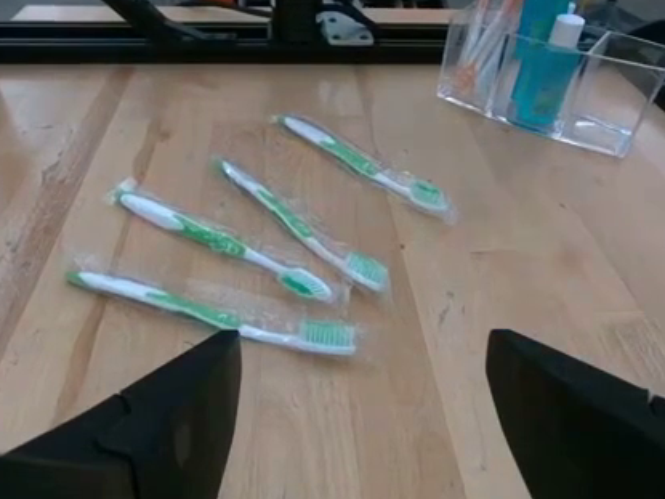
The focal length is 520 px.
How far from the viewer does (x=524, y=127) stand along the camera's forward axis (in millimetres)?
478

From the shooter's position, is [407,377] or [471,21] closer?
[407,377]

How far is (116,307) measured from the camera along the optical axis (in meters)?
0.30

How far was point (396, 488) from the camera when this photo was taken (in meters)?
0.23

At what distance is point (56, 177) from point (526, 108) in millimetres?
397

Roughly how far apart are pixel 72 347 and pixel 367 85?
37.9 centimetres

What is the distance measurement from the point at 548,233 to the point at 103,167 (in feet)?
1.11

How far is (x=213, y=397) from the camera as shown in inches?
3.30

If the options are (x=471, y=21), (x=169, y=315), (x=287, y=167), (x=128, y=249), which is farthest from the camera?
(x=471, y=21)

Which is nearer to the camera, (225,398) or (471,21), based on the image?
(225,398)

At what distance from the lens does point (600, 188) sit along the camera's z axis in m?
0.42

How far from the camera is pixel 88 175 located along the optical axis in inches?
15.46

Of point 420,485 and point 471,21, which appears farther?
point 471,21

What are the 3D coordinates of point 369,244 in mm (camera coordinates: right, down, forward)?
(24, -3, 351)

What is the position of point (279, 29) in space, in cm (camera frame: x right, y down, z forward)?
(-5.7, -23.3, 55.0)

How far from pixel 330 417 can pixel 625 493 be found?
0.649 ft

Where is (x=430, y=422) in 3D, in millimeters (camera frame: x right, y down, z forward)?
(48, 85, 255)

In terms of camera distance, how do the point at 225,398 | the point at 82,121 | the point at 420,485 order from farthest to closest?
the point at 82,121 → the point at 420,485 → the point at 225,398

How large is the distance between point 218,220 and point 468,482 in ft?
0.75

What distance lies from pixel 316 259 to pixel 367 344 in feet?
0.24

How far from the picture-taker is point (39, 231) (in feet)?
1.12

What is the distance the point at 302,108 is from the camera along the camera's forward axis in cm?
48.8

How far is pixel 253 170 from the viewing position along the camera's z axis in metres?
0.41
